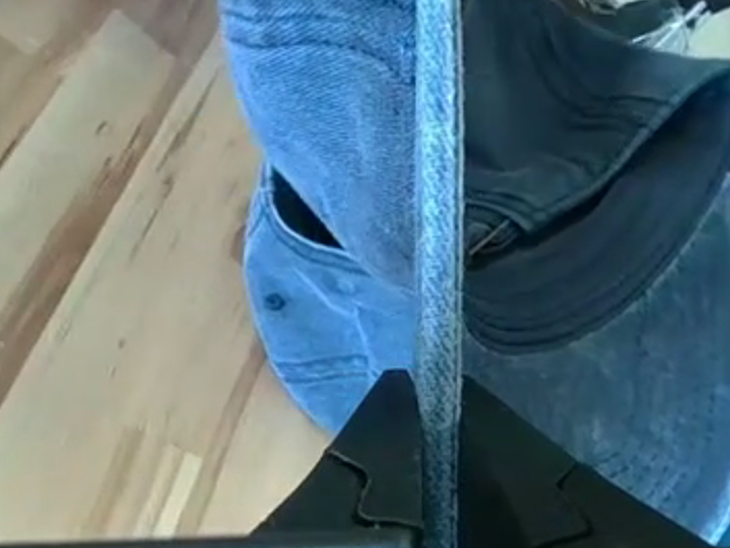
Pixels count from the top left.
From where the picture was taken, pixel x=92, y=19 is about 12.1 in away.
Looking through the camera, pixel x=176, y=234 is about 12.5 in away.
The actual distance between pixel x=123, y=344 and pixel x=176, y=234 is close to 2.3 in.
